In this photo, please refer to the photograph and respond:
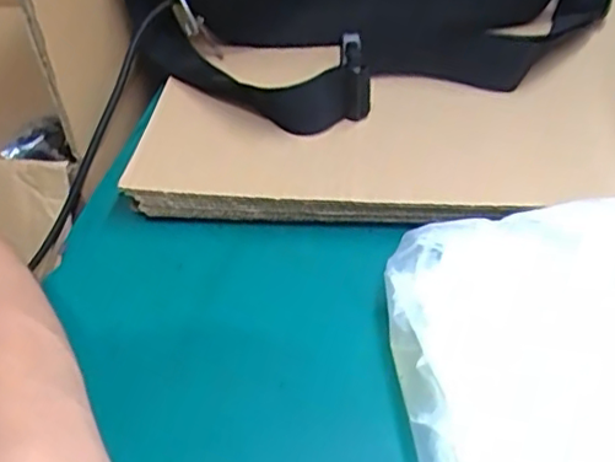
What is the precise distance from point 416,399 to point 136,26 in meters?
0.359

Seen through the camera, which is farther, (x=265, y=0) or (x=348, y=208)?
(x=265, y=0)

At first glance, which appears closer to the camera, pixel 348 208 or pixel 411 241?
pixel 411 241

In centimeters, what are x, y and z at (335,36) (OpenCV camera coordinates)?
(2.0, -14.0, 52.6)

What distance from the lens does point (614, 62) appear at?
49.1cm

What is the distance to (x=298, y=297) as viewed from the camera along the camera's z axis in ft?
1.282

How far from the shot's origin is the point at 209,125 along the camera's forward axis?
0.504m

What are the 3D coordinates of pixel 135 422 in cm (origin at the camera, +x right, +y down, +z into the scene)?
(-8.3, 9.2, 34.1)

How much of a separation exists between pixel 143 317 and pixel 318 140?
0.533 ft

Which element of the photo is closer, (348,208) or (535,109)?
(348,208)

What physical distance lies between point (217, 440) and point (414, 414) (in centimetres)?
9.3

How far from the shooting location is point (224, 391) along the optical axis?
0.354 metres

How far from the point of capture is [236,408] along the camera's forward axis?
13.73 inches

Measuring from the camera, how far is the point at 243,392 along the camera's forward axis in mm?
354

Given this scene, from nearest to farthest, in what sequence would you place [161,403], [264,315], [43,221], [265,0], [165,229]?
[161,403] < [264,315] < [165,229] < [43,221] < [265,0]

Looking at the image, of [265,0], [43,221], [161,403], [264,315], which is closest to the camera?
[161,403]

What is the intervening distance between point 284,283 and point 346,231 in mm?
51

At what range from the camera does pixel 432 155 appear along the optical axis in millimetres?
500

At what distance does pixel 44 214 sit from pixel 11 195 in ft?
0.085

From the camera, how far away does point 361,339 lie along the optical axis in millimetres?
366

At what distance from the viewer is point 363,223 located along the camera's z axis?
42.0cm

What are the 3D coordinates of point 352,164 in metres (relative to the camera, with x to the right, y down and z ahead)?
(0.030, -0.044, 0.483)

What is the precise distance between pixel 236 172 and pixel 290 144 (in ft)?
0.197
